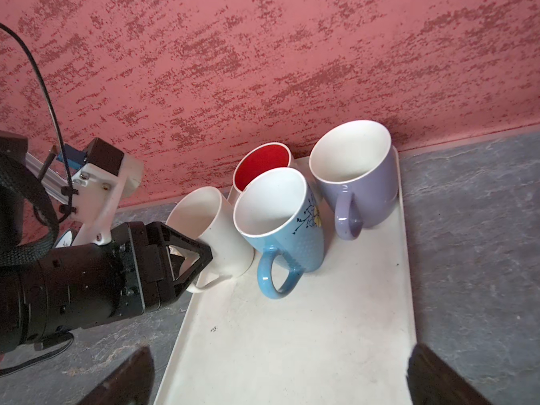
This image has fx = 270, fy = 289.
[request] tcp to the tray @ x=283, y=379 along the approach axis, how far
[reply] Roughly 10.6 centimetres.
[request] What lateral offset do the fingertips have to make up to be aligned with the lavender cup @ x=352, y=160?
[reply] Right 9.4 centimetres.
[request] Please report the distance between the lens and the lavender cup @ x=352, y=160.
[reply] Roughly 32.4 centimetres.
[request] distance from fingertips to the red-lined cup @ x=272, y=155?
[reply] Roughly 30.4 centimetres.
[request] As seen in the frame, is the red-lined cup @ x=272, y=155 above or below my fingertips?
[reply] Above.
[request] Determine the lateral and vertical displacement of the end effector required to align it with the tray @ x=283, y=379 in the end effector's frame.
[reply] Right 0.8 centimetres / down 17.2 centimetres.
